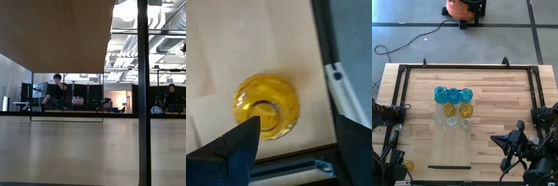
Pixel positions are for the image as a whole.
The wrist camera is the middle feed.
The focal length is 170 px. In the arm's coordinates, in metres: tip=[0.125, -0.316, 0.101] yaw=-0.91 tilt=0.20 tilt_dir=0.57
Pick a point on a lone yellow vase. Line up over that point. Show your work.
Lone yellow vase: pixel (266, 105)
Going straight down, the gripper lands at: (296, 111)
Error right in the picture ≈ -0.024 m
Error up in the picture ≈ 0.006 m
Picture right, in the arm's axes = (cos(yaw), sin(yaw)) = (cos(-0.91), sin(-0.91)) = (0.614, -0.790)
Picture up, in the arm's axes = (-sin(yaw), cos(yaw)) = (0.790, 0.614)
Move = error right × picture right + error up × picture up = -0.024 × (0.614, -0.790) + 0.006 × (0.790, 0.614) = (-0.010, 0.023) m
Target = tip + move = (0.125, -0.316) + (-0.010, 0.023) = (0.115, -0.293) m
Length of the move = √((-0.010)² + 0.023²) = 0.025 m
Lined up before the move (within 0.02 m)? 0.025 ≥ 0.02, so no
